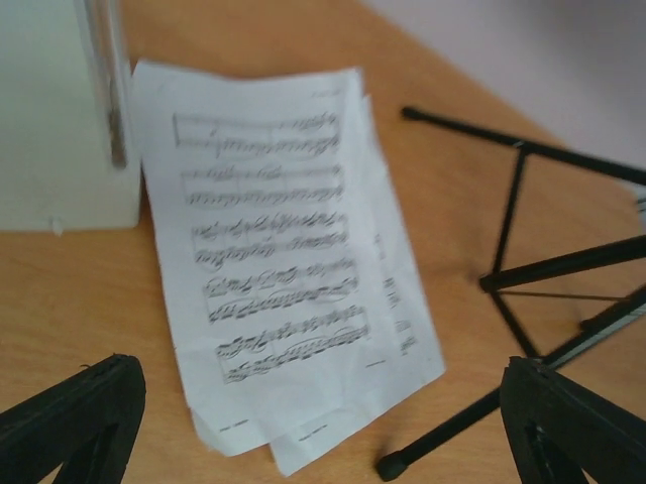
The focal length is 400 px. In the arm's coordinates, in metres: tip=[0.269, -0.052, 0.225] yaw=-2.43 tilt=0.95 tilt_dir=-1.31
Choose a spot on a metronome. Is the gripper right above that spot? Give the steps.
Metronome: pixel (61, 121)
Going straight down, the gripper lands at: (154, 383)
Offset right in the picture ≈ -0.079 m
Offset up in the picture ≈ 0.110 m
Picture right, in the arm's axes = (cos(yaw), sin(yaw)) = (cos(-2.43), sin(-2.43)) = (-0.757, -0.653)
Picture up, in the arm's axes = (-sin(yaw), cos(yaw)) = (0.653, -0.757)
Move = offset right * picture right + offset up * picture up = -0.079 * (-0.757, -0.653) + 0.110 * (0.653, -0.757) = (0.132, -0.032) m
Target = tip + move = (0.269, -0.052) + (0.132, -0.032) = (0.401, -0.084) m
Length of the move = sqrt(0.132^2 + (-0.032)^2) = 0.136 m
Lined up (within 0.02 m)? 0.136 >= 0.02, so no
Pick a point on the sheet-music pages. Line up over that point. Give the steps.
Sheet-music pages: pixel (283, 272)
Going straight down, the gripper lands at: (154, 383)
Offset right in the picture ≈ 0.092 m
Offset up in the picture ≈ 0.095 m
Picture right, in the arm's axes = (cos(yaw), sin(yaw)) = (cos(-2.43), sin(-2.43)) = (-0.757, -0.653)
Picture up, in the arm's axes = (-sin(yaw), cos(yaw)) = (0.653, -0.757)
Move = offset right * picture right + offset up * picture up = 0.092 * (-0.757, -0.653) + 0.095 * (0.653, -0.757) = (-0.008, -0.132) m
Target = tip + move = (0.269, -0.052) + (-0.008, -0.132) = (0.261, -0.184) m
Length of the move = sqrt((-0.008)^2 + (-0.132)^2) = 0.132 m
Already lined up (within 0.02 m)? 0.132 >= 0.02, so no
